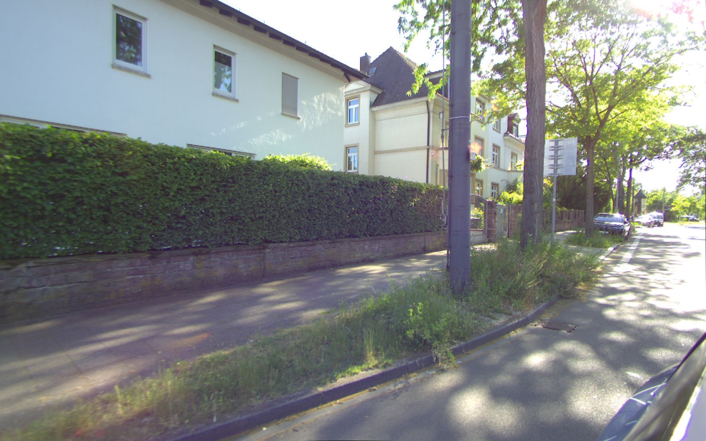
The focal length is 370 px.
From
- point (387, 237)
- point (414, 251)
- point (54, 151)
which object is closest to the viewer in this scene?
point (54, 151)

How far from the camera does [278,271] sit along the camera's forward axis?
7.02m

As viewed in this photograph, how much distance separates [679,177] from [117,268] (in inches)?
3461

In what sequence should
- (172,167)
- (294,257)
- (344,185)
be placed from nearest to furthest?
(172,167), (294,257), (344,185)

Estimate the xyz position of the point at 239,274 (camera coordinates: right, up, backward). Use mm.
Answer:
(-1892, -979, -6353)

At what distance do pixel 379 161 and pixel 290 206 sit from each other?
18298 millimetres

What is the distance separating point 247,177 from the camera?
6378mm

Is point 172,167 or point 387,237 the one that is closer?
point 172,167

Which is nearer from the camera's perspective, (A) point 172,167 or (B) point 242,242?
(A) point 172,167

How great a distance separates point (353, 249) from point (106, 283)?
515cm

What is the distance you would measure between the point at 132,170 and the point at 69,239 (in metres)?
1.10

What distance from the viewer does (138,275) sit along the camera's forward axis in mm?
5130

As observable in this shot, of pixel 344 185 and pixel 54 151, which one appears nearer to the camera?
pixel 54 151

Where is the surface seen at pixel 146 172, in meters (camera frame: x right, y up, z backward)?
(-2.79, 0.58, -5.07)

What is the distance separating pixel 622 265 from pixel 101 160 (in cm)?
1297

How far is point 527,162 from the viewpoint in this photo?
9165 mm

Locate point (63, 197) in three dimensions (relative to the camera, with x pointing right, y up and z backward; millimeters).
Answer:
(-3444, 214, -4405)

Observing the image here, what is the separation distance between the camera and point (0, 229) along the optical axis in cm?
405

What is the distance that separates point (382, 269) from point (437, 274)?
47.1 inches

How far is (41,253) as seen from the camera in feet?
14.3

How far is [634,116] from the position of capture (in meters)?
20.9

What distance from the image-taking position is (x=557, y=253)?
831 cm

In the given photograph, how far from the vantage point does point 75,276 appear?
15.0 ft
